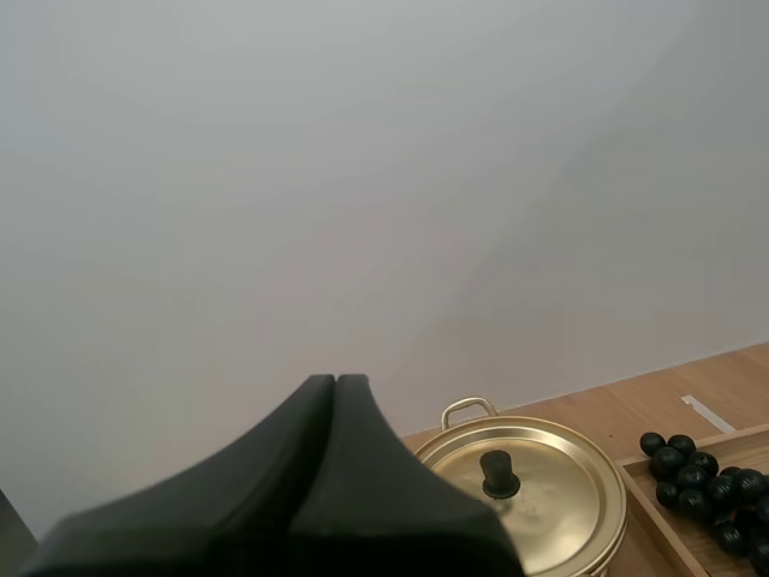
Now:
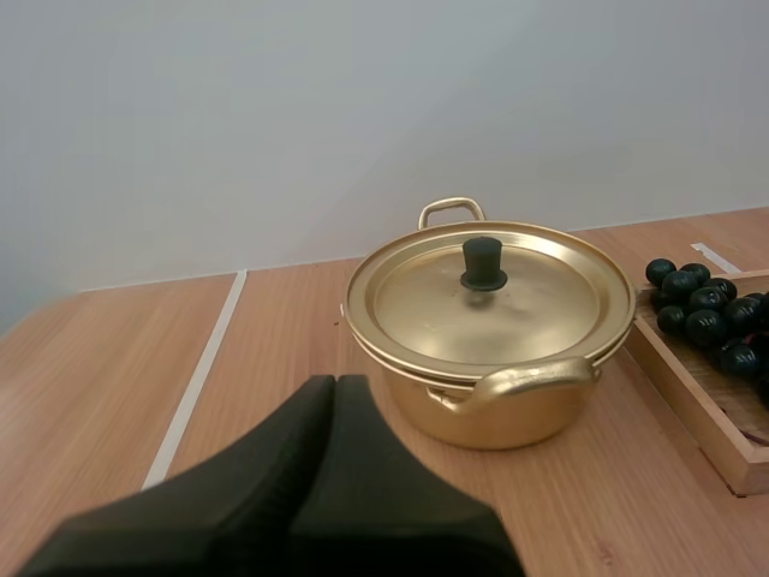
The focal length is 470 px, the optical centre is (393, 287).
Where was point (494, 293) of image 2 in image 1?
[511, 500]
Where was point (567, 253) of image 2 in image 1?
[568, 446]
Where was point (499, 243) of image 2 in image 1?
[508, 456]
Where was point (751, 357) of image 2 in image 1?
[736, 536]
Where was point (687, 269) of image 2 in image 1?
[674, 442]
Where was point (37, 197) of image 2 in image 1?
[122, 423]
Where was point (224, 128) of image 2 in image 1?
[272, 351]
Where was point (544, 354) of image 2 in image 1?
[558, 559]
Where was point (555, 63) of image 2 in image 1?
[533, 268]
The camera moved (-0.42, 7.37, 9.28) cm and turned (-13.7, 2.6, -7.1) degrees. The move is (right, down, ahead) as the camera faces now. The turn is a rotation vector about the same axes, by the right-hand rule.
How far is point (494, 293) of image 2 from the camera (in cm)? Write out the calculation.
Match in image 1: (511, 500)
Lens distortion: small
With the camera's turn undone = (511, 500) rotated by (13.7, -2.6, 7.1) degrees = (462, 385)
Shift in y = 385 − 293 = 92 px
Pixels from centre = 385 − 287 = 98 px
Depth = (focal length × move down − pixels from centre × move ahead) / shift = (470 × 7.37 − 98 × 9.28) / 92 = (3463.9 − 909.44) / 92 = 2554.46 / 92 = 27.8 cm
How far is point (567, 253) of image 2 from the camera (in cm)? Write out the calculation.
Match in image 1: (568, 446)
Lens distortion: small
With the camera's turn undone = (568, 446) rotated by (13.7, -2.6, 7.1) degrees = (523, 344)
Shift in y = 344 − 253 = 91 px
Pixels from centre = 344 − 287 = 57 px
Depth = (focal length × move down − pixels from centre × move ahead) / shift = (470 × 7.37 − 57 × 9.28) / 91 = (3463.9 − 528.96) / 91 = 2934.94 / 91 = 32.3 cm
